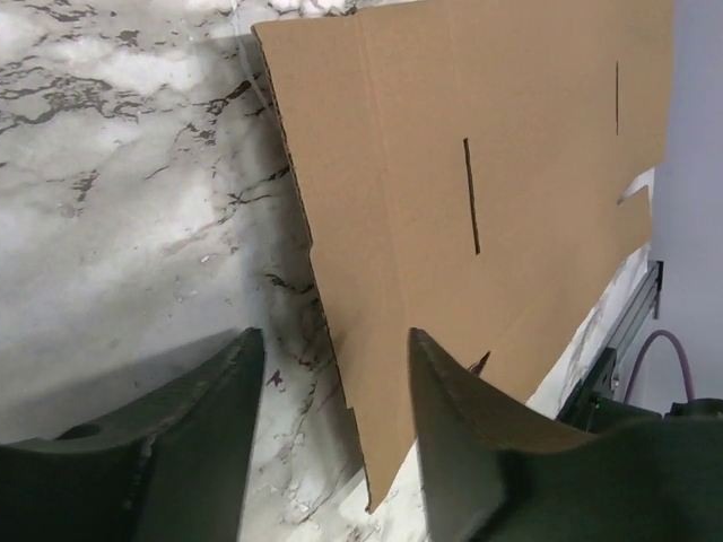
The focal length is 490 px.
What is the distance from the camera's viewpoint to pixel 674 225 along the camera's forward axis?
633mm

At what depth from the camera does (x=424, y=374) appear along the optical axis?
0.11m

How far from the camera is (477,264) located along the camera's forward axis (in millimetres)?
257

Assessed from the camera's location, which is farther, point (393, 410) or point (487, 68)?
point (487, 68)

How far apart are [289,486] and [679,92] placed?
62.6 cm

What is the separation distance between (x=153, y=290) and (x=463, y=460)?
90 millimetres

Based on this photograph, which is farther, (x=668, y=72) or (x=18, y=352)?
(x=668, y=72)

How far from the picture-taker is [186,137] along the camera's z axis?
127 millimetres

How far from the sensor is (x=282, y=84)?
132 mm

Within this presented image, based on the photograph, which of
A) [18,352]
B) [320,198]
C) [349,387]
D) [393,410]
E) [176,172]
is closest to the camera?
[18,352]

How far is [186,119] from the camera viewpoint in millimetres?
126

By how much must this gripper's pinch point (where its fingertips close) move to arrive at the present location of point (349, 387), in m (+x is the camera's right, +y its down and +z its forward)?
(0.004, 0.022, 0.029)

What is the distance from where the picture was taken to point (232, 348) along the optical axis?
0.12 m

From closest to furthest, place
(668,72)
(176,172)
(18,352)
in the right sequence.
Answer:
(18,352) < (176,172) < (668,72)

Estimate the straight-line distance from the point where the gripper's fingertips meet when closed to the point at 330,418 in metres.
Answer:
0.05

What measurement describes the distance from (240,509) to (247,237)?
0.07 meters

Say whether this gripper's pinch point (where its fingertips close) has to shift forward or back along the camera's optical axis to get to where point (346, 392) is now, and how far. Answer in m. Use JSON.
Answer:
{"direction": "forward", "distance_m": 0.027}

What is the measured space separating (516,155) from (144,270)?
0.720ft

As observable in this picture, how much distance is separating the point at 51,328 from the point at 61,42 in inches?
2.43

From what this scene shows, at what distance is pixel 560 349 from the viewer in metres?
0.38

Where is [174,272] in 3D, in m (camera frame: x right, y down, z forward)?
(-0.050, 0.000, 0.129)

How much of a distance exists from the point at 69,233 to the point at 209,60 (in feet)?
0.19

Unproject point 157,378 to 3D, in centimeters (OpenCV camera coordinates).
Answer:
(-5.5, 2.9, 13.0)

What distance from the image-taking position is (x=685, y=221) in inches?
24.55

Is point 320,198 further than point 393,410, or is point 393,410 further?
point 393,410

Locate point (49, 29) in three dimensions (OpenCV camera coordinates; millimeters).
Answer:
(-65, -50, 100)

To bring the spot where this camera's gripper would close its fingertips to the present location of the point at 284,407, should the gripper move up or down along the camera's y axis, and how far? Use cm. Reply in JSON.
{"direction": "down", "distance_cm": 2.6}
